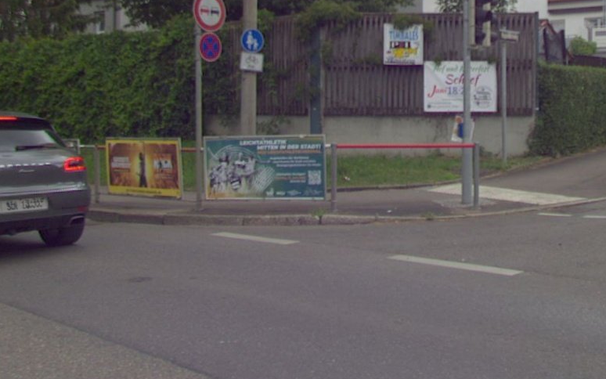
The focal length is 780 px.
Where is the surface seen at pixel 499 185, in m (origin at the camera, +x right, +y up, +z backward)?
(3.28, 0.05, -12.90)

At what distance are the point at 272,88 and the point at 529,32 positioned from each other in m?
5.55

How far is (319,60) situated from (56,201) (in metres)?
9.14

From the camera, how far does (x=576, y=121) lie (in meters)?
15.8

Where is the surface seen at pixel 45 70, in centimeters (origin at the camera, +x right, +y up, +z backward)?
(-716, 329, -2263)

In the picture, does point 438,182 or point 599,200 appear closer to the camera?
point 599,200

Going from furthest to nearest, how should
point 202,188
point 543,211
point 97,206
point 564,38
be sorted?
1. point 564,38
2. point 202,188
3. point 543,211
4. point 97,206

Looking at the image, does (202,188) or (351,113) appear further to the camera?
(351,113)

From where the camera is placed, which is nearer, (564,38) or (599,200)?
(599,200)

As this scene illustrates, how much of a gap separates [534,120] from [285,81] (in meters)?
5.25

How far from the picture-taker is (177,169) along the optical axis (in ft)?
39.2

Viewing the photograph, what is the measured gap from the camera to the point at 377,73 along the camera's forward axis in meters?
15.8

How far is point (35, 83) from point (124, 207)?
16.2 meters

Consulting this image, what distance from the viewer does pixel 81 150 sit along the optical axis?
25.8 feet

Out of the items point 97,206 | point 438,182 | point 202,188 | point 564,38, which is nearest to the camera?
point 97,206

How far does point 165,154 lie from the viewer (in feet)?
39.9

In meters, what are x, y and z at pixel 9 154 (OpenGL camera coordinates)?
(-2.65, 0.33, -7.48)

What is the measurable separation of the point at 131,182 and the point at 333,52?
838cm

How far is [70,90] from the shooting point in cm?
2177

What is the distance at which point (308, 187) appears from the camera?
11143 millimetres

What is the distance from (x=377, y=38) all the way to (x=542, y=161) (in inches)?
162

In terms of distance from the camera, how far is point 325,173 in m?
11.0

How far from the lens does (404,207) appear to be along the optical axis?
1123 cm
